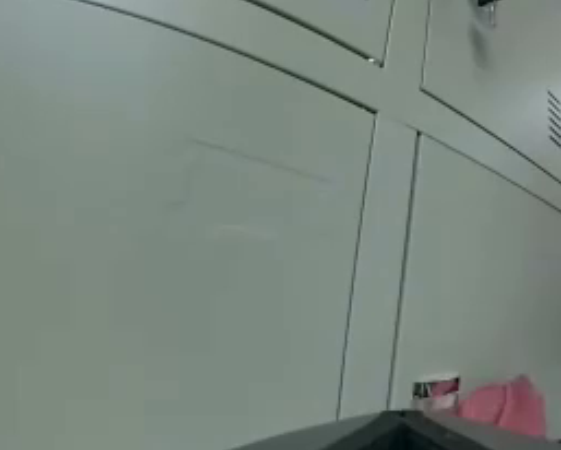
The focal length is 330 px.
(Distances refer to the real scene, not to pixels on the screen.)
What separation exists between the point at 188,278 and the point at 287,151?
69 mm

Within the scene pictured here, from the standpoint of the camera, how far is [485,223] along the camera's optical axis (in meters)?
0.197

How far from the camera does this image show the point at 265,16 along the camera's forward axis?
15.7cm

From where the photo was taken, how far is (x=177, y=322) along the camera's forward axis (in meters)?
0.130

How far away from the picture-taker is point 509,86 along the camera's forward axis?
0.228 metres

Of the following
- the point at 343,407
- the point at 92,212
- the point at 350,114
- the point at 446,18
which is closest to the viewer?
the point at 92,212

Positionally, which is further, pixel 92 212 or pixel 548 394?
pixel 548 394

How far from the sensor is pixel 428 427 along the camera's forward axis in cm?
8.2

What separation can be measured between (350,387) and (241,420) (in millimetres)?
55

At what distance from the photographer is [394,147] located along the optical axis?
0.175 metres

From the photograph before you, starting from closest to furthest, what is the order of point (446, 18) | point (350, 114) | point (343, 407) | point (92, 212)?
point (92, 212) → point (343, 407) → point (350, 114) → point (446, 18)

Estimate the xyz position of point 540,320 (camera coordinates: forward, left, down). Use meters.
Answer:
(0.214, -0.217, 0.081)

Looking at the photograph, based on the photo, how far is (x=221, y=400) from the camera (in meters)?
0.130

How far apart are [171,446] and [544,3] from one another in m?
0.544

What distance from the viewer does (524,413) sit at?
0.512 ft

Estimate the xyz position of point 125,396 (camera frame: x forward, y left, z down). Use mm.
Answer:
(119, 62, 62)

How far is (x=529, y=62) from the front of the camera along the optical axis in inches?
9.74

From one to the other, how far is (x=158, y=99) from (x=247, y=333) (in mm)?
102

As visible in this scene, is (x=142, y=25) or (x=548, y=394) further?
(x=548, y=394)

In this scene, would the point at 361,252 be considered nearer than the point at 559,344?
Yes

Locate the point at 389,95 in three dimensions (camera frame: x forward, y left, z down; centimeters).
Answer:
(17.8, -5.9, -7.7)

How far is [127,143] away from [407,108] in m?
0.146

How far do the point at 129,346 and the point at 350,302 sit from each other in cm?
9.7
